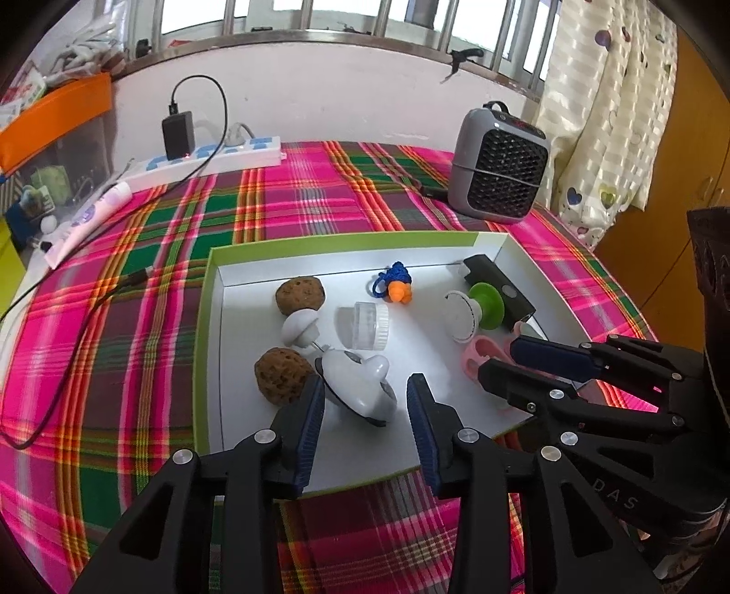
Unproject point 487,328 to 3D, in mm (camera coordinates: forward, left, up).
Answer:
(176, -82, -12)

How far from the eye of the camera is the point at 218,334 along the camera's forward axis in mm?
152

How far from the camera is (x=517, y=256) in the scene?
8.42 inches

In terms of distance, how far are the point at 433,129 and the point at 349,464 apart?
2.015ft

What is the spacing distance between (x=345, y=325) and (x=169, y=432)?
0.409 feet

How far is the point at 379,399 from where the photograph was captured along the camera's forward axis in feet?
0.39

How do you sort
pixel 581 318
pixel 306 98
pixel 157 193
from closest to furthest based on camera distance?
pixel 581 318 < pixel 157 193 < pixel 306 98

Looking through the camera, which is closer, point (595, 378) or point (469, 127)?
point (595, 378)

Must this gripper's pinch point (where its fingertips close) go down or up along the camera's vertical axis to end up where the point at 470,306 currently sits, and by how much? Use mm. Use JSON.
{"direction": "up", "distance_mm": 37}

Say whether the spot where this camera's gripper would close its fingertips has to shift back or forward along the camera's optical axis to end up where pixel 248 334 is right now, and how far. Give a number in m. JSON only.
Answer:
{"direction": "forward", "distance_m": 0.029}

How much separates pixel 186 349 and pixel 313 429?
0.354ft

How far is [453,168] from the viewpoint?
0.882ft

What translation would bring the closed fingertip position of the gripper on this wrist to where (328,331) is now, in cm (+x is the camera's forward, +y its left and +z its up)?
(3.9, 2.2, 2.2)

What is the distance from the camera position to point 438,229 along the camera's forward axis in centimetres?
27.0

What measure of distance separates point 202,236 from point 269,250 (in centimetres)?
9.9

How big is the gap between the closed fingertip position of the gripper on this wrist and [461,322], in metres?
0.07

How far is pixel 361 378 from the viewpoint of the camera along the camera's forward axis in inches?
4.81

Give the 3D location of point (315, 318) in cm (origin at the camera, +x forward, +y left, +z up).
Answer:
(14.8, 2.6, -0.4)

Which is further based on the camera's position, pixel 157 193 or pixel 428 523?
pixel 157 193

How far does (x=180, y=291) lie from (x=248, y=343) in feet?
0.25

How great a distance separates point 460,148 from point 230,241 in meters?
0.24

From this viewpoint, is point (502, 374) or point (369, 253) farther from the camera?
point (369, 253)

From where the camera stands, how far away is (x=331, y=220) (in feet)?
0.83

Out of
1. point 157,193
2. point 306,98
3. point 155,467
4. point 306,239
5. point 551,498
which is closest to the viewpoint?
point 551,498

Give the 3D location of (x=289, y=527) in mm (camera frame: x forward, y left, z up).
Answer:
(97, 35, -100)

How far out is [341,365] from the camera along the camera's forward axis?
0.12 metres

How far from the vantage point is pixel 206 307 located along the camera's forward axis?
0.445ft
